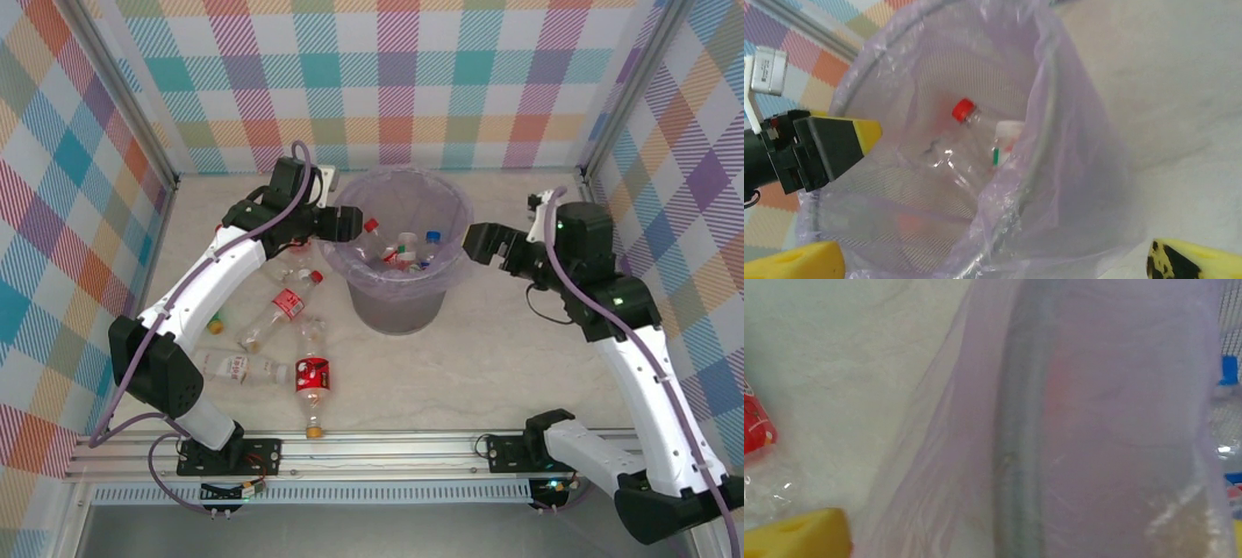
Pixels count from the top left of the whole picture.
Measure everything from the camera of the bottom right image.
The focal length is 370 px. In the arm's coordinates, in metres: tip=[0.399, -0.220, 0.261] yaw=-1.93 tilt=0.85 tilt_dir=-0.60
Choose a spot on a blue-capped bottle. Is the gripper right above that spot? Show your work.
Blue-capped bottle: at (1235, 434)
Going straight down, the gripper lands at: (926, 527)
Offset right in the picture: about 0.182 m
Offset up in the picture: about 0.053 m
Picture right, in the arm's axes = (cos(yaw), sin(yaw)) = (cos(-1.93), sin(-1.93)) = (-0.352, -0.936)
Picture up, in the arm's axes = (-sin(yaw), cos(yaw)) = (0.936, -0.352)
Move = offset right * picture right + offset up * picture up = 0.182 * (-0.352, -0.936) + 0.053 * (0.936, -0.352) = (-0.014, -0.189) m
New position = tip + move = (0.399, -0.220) + (-0.014, -0.189) = (0.385, -0.409) m
Distance to move = sqrt((-0.014)^2 + (-0.189)^2) = 0.190 m
Lined up (within 0.02 m)? 0.190 >= 0.02, so no
